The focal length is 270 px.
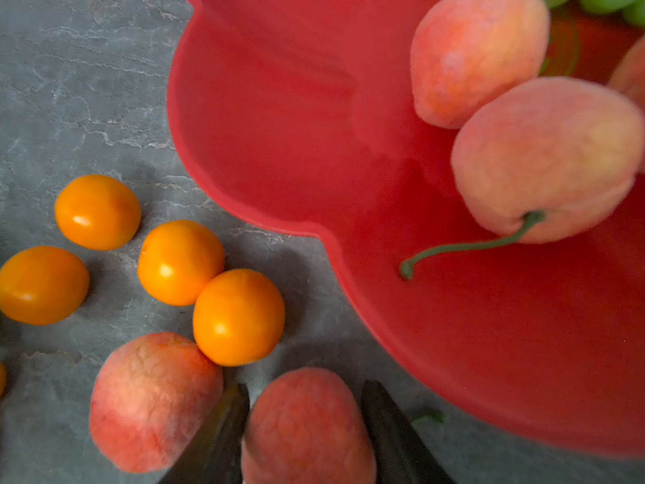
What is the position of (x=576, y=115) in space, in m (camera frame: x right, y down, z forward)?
(0.060, -0.028, 0.068)

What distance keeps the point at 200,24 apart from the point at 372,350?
12.4 centimetres

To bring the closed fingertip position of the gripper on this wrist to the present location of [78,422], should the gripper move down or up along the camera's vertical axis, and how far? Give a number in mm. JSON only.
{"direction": "down", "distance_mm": 27}

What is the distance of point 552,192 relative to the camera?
0.070 meters

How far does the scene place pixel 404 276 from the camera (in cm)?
7.3

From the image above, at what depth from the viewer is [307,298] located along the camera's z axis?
0.375 ft

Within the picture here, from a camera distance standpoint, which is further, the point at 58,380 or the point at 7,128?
the point at 7,128

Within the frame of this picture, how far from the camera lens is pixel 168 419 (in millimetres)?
77

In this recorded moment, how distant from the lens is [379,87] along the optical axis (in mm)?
128

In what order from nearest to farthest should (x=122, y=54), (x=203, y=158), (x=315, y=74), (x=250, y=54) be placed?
1. (x=203, y=158)
2. (x=250, y=54)
3. (x=315, y=74)
4. (x=122, y=54)

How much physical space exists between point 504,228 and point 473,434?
6.7cm

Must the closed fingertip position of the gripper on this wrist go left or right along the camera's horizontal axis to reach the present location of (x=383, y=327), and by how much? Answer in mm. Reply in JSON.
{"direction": "right", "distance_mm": 19}

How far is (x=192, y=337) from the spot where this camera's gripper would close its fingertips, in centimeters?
5.8

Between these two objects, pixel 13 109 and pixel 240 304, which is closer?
pixel 240 304

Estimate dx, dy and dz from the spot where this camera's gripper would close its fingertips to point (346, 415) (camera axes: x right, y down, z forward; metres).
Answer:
(0.012, -0.005, -0.019)

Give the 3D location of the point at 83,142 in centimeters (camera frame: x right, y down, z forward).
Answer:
(-14.4, -5.6, 15.3)

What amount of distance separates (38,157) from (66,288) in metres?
0.102

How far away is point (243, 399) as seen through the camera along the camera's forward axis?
0.086m

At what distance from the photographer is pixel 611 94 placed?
0.068m

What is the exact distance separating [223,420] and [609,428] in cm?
8.2

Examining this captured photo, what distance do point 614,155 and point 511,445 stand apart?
8.6 centimetres

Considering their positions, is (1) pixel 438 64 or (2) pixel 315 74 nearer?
(1) pixel 438 64

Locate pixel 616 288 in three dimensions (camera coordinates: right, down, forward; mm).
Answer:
(76, 11, 75)

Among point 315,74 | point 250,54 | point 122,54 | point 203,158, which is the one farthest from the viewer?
point 122,54

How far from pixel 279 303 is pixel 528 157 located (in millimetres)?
82

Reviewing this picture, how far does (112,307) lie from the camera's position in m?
0.127

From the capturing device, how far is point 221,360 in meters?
0.091
